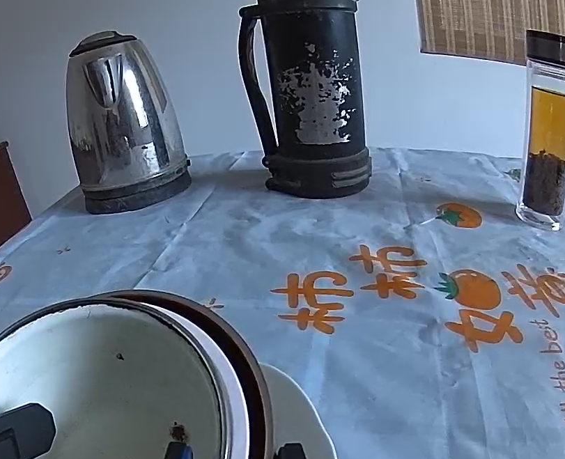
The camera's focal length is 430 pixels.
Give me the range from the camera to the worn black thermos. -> 0.447 m
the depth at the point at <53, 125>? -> 1.971 m
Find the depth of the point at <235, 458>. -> 0.100 m
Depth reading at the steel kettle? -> 0.522 m
